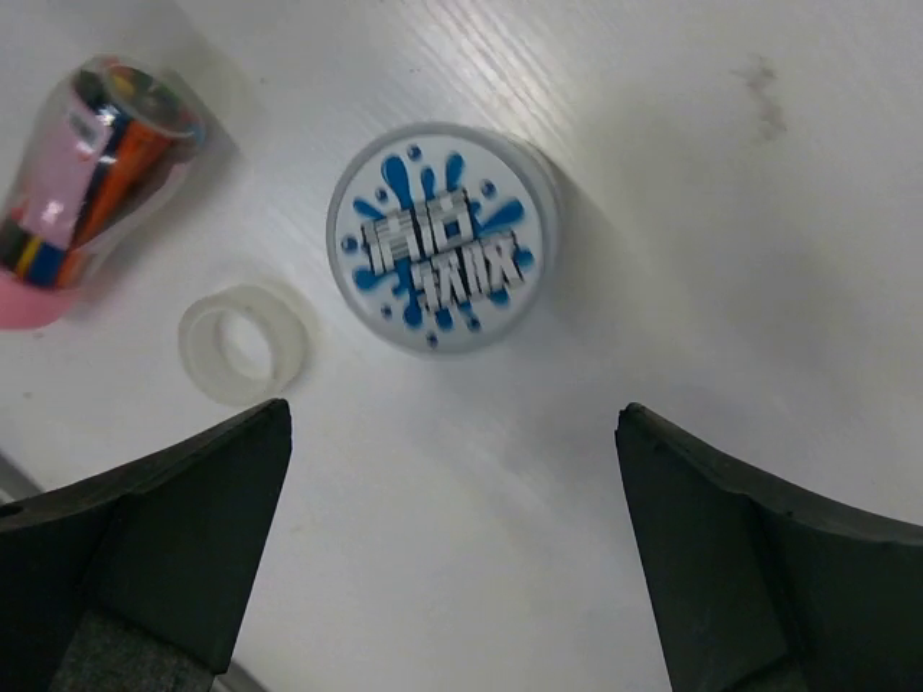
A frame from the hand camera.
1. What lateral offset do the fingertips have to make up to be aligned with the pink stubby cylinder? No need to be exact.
5 inches left
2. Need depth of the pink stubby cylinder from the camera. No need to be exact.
7 inches
